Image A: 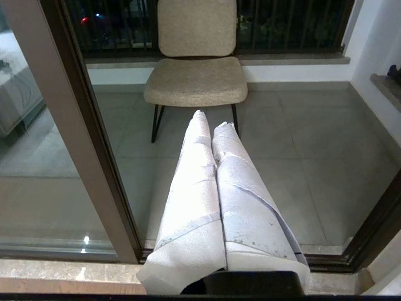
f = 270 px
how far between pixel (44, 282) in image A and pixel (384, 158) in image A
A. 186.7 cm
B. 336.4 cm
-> A.
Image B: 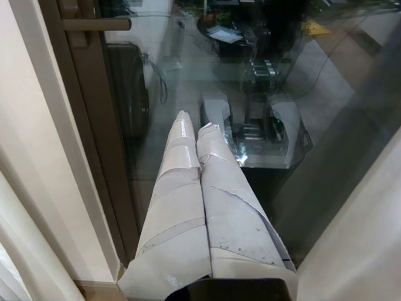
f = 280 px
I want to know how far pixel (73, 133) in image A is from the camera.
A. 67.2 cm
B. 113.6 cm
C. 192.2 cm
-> A.
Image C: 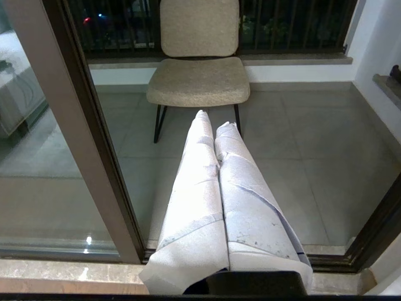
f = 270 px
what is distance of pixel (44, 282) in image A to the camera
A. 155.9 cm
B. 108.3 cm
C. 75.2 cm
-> B.
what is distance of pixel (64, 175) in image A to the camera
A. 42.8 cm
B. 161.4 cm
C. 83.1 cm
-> C.
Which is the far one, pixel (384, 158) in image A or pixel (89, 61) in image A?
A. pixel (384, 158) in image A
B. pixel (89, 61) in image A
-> B.
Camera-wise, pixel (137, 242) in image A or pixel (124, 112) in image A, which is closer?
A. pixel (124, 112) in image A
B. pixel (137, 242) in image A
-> B.
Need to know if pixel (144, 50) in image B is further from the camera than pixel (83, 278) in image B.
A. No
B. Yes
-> A.
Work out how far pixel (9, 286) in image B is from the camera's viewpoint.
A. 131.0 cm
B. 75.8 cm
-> B.
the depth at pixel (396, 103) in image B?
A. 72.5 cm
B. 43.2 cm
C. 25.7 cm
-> A.
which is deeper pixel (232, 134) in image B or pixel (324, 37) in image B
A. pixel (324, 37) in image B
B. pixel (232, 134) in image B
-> B.
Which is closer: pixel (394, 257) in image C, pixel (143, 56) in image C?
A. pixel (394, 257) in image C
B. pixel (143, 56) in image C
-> A.
